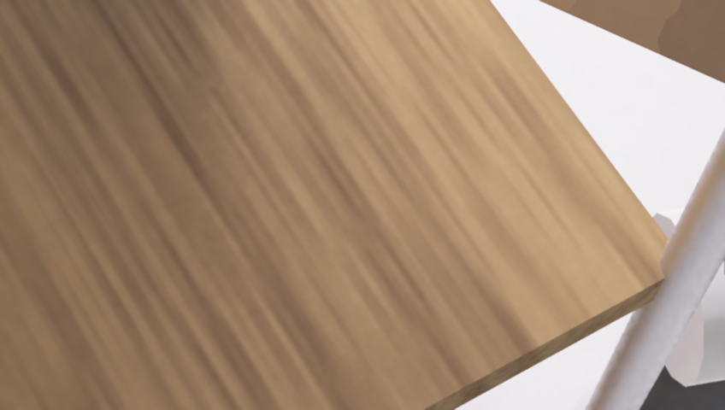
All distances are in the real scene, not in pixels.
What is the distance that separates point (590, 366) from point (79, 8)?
0.364 metres

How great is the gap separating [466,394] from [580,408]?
286 millimetres

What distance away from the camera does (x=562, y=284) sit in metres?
0.506

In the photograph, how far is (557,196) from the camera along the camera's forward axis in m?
0.519

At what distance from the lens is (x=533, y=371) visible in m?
0.815

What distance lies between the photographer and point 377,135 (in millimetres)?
524

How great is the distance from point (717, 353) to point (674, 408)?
0.087 metres

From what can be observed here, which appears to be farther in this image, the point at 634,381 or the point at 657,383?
the point at 657,383

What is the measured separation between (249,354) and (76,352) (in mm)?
47

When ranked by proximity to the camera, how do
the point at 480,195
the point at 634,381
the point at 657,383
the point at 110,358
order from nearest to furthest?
1. the point at 110,358
2. the point at 480,195
3. the point at 634,381
4. the point at 657,383

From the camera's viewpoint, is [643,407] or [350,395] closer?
[350,395]

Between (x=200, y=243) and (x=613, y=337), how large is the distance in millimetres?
365

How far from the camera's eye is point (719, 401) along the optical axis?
0.656 m

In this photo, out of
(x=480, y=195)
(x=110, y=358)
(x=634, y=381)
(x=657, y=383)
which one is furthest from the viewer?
(x=657, y=383)

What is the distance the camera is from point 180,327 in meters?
0.491

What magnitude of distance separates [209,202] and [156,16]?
0.066 m

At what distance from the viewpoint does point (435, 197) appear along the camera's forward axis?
51.6 cm

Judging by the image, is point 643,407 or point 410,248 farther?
point 643,407

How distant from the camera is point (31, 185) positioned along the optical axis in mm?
508

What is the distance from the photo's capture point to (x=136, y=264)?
499 mm

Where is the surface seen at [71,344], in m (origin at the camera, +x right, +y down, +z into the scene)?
(-0.079, 0.038, 0.486)

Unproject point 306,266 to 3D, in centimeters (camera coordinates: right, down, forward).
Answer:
(-1.6, 1.7, 50.2)

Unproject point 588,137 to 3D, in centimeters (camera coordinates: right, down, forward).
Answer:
(6.7, -2.0, 53.0)
